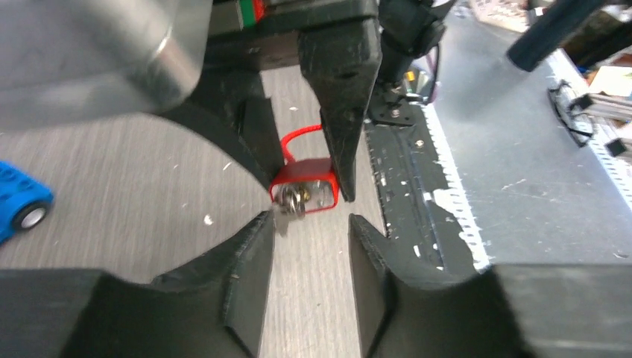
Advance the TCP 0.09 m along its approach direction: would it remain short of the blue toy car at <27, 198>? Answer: no
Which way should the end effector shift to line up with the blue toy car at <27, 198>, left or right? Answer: left
